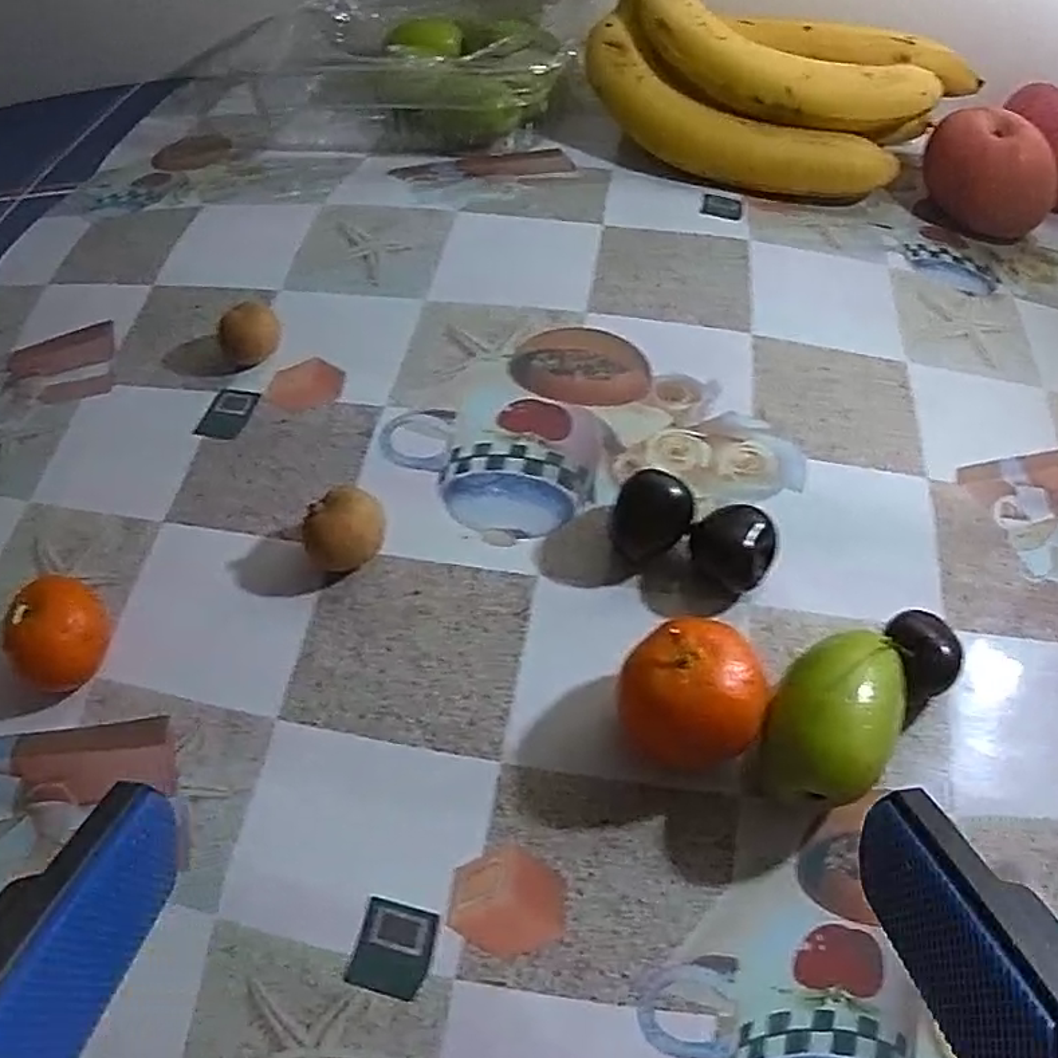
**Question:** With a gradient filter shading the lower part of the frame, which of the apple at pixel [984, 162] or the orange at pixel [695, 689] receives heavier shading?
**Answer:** The orange

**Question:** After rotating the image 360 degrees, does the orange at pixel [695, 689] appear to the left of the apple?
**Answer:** Yes

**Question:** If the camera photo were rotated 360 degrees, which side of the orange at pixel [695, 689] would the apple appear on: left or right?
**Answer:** Right

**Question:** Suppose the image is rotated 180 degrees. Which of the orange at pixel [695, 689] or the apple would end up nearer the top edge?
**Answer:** The orange

